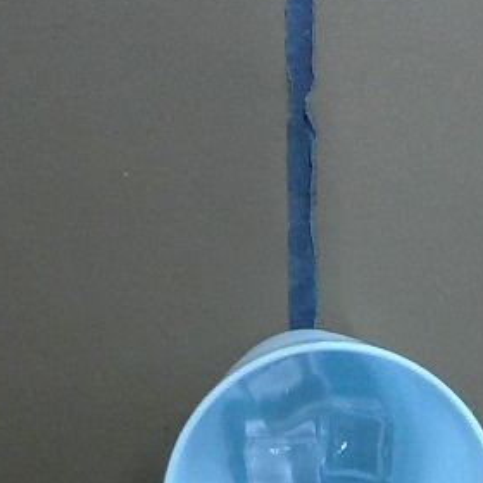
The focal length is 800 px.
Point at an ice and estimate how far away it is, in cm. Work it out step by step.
Location: (282, 459)
Endpoints: (245, 465), (319, 465)
Size in the image = 319 - 245 = 74 px
Actual size ~ 2.4 cm
Depth = focal length * actual size / size in the image = 800 * 2.4 / 74 = 25.9 cm
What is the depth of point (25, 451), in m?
0.26
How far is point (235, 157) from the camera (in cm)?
26.5
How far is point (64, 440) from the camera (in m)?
0.26
